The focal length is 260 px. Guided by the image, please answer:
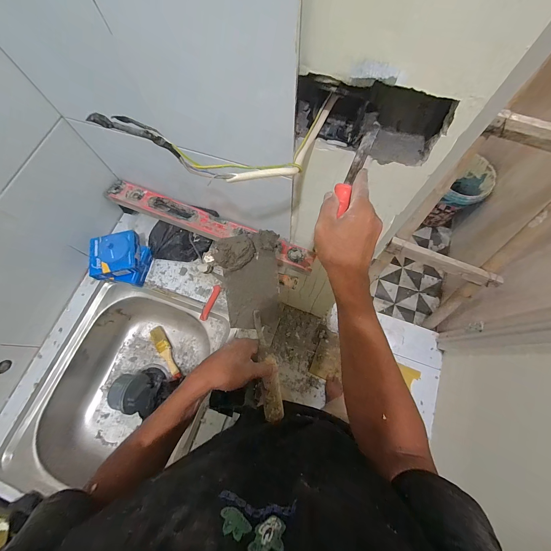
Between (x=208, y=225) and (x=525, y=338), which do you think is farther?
(x=525, y=338)

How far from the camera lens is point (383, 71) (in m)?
0.28

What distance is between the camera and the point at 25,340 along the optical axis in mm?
609

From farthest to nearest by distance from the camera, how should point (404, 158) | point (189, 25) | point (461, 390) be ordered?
1. point (461, 390)
2. point (189, 25)
3. point (404, 158)

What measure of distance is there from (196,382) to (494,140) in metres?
1.88

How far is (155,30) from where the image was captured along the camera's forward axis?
381mm

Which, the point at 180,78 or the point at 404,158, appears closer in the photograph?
the point at 404,158

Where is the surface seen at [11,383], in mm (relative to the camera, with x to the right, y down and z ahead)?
(-619, 252, 602)

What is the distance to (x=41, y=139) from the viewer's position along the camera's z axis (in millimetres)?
524

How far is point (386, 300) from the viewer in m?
1.57

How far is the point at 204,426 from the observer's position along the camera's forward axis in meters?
0.57

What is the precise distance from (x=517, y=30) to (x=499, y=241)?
4.314 feet

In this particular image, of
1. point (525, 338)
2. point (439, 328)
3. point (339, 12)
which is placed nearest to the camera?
point (339, 12)

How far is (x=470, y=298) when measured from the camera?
1.25 m

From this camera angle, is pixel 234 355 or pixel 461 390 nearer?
pixel 234 355

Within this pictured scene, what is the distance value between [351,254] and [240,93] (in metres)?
0.43

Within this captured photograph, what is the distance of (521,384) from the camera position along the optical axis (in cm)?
69.7

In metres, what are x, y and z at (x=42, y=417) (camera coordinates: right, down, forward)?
(-0.542, 0.330, 0.598)

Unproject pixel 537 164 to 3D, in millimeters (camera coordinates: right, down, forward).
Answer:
(1206, -509, 1182)

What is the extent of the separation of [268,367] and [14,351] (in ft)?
2.01

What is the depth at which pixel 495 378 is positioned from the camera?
1.03m

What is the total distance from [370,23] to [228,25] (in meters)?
0.33

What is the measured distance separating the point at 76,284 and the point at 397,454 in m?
0.80
